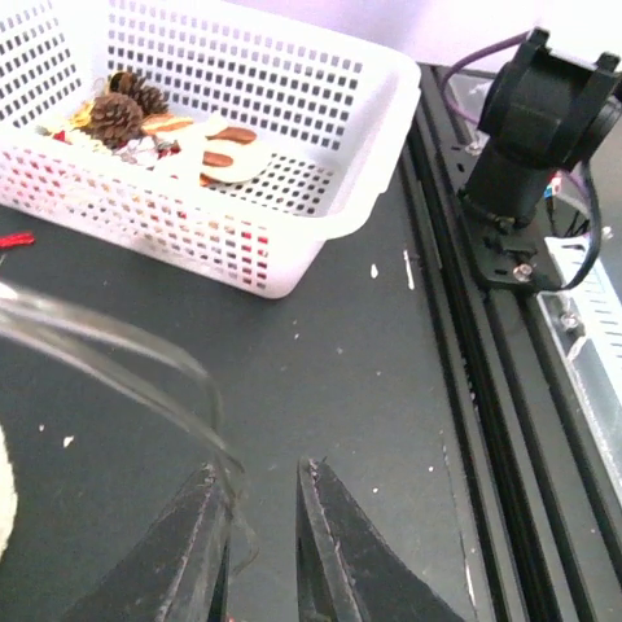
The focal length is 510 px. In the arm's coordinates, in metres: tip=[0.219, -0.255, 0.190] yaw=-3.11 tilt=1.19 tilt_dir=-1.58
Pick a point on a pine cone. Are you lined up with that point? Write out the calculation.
Pine cone: at (115, 113)
Spot straight below the gripper: below the picture
Gap right in the picture ≈ -0.122 m
Gap up in the picture ≈ 0.385 m
Picture right, in the arm's axes = (cos(yaw), sin(yaw)) = (cos(-3.11), sin(-3.11)) = (-1.000, -0.032)
Picture up, in the arm's axes = (-sin(yaw), cos(yaw)) = (0.032, -1.000)
Move = gap right × picture right + gap up × picture up = -0.122 × (-1.000, -0.032) + 0.385 × (0.032, -1.000) = (0.134, -0.381) m
Target = tip + move = (0.219, -0.255) + (0.134, -0.381) = (0.353, -0.636) m
Distance to move = √(0.134² + (-0.381)²) = 0.404 m
Lined up (within 0.02 m)? 0.404 ≥ 0.02, so no
